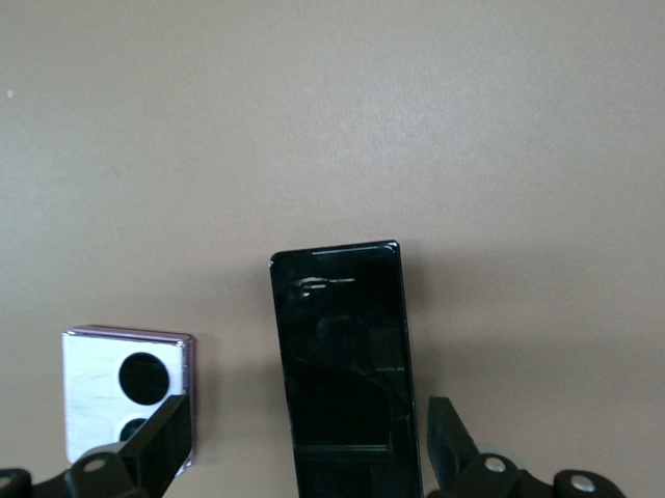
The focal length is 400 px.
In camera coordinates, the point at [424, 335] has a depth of 0.225 metres.
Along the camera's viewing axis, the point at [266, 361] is 0.238 metres out.
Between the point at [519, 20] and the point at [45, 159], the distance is 0.273 metres.
